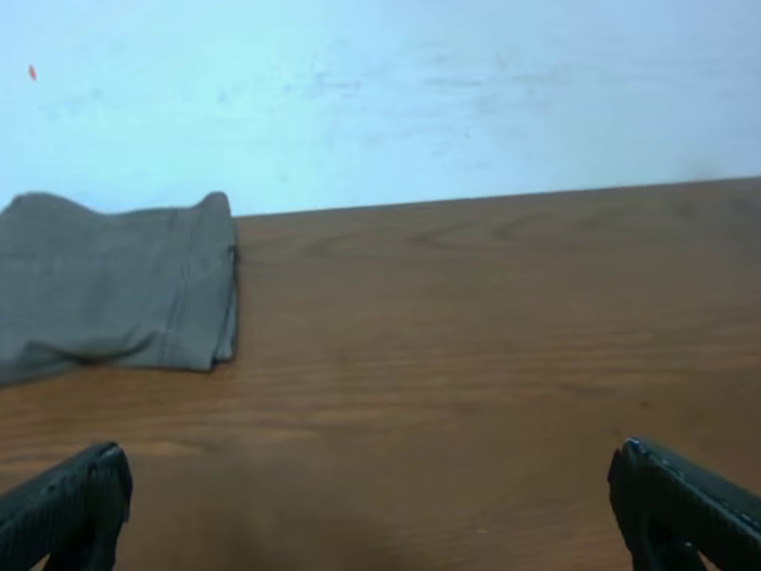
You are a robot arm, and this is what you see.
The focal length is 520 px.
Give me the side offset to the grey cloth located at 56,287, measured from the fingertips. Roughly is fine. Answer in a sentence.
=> That's 25cm to the left.
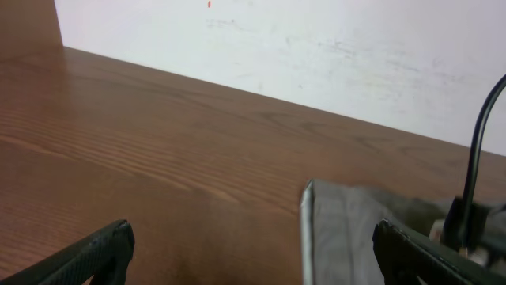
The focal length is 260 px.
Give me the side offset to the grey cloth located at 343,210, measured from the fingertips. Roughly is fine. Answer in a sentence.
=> That's 12cm to the right.
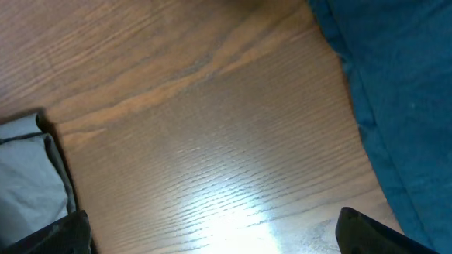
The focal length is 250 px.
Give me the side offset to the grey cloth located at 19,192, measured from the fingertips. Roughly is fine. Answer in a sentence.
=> That's 24cm to the left.
